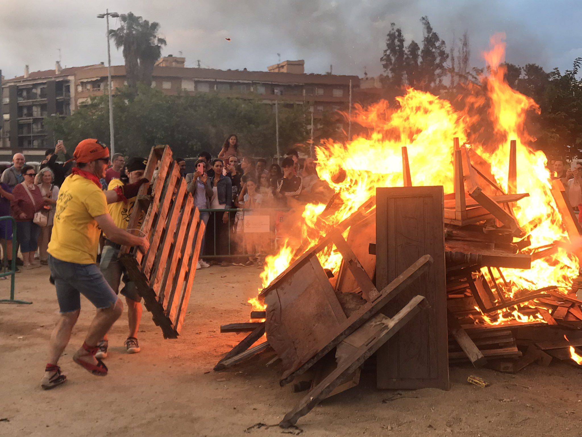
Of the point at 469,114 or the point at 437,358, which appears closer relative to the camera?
the point at 437,358

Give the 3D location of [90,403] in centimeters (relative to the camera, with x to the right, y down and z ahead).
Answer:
(-170, 157, 458)

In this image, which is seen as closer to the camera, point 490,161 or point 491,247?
point 491,247

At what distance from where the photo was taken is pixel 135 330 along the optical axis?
5.99 meters

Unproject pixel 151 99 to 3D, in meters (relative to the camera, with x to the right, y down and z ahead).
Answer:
(-12.13, -10.31, 46.75)

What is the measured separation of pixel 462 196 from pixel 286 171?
18.6 ft

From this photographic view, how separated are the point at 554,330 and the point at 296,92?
7268cm

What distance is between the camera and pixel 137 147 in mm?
46906

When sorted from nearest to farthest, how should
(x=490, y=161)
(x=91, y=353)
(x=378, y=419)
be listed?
(x=378, y=419) < (x=91, y=353) < (x=490, y=161)

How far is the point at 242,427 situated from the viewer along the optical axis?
13.3 ft

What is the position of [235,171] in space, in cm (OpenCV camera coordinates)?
(-121, -101, 1168)

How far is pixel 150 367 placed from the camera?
5496 millimetres

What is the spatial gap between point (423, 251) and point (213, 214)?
23.4 feet

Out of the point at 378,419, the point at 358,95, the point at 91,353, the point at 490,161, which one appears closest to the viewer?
the point at 378,419

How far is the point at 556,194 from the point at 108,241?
5.14m

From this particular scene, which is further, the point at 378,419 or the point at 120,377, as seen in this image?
the point at 120,377

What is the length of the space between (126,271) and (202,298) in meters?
3.50

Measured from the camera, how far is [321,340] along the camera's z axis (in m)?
4.74

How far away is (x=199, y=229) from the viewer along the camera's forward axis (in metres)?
6.68

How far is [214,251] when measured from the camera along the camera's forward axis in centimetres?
1137

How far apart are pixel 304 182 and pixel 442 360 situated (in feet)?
22.2

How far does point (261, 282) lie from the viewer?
31.8 ft

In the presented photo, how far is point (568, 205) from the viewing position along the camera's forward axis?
20.4ft
